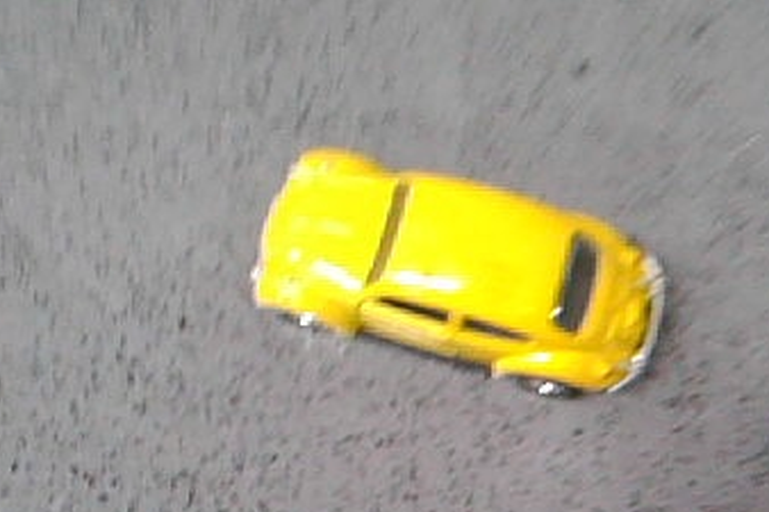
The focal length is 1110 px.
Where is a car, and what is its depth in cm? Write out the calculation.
Pixel: (497, 278)
Opposite edges: (266, 216), (655, 331)
Apparent span = √((655 - 266)² + (331 - 216)²) = 406 px
Physical span ≈ 10.8 cm
Distance from the camera = focal length × physical span / apparent span = 1110 × 10.8 / 406 = 29.5 cm
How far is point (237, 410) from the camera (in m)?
0.30
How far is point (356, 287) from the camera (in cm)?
28.3
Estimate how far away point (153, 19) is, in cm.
33.2
